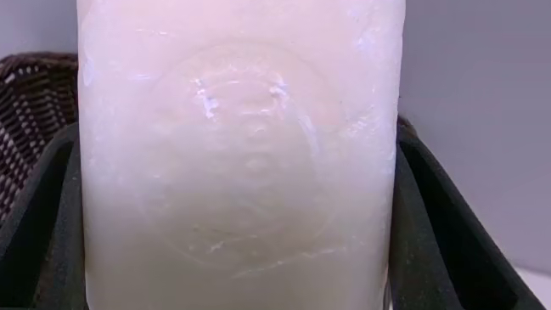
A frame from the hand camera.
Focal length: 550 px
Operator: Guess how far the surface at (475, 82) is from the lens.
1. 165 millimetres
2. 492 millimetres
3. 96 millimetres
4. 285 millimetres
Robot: 4
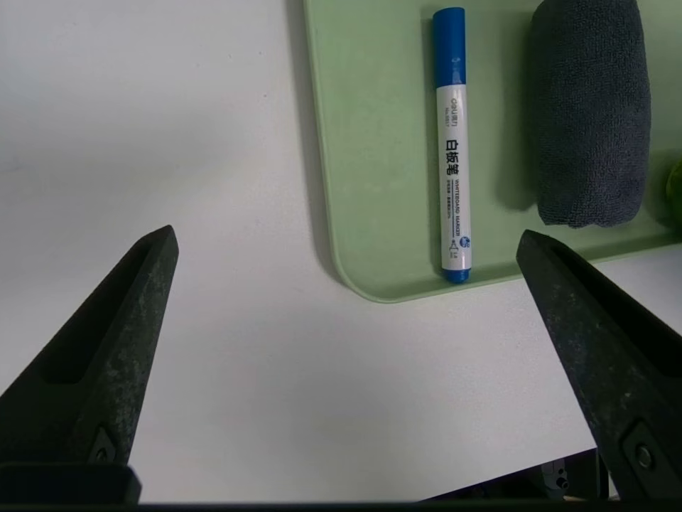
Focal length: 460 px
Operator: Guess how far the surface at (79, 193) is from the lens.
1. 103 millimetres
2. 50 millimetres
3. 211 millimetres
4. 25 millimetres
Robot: 3
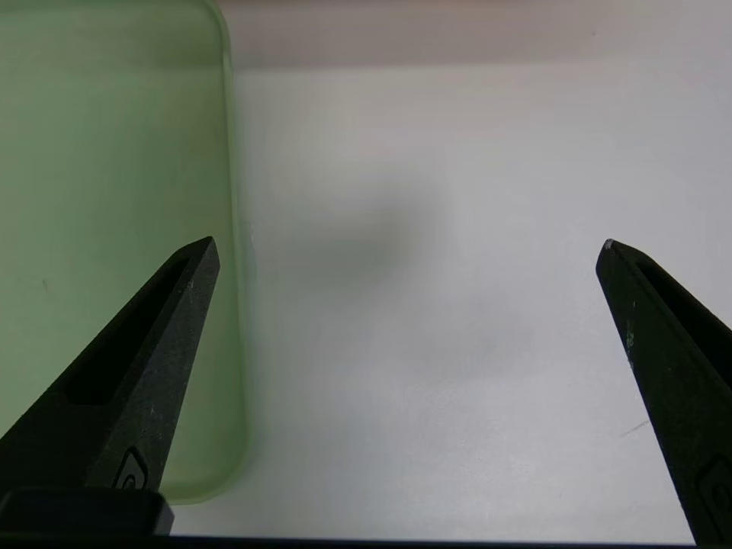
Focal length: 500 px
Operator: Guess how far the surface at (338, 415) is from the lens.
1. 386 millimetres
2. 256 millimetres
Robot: 2
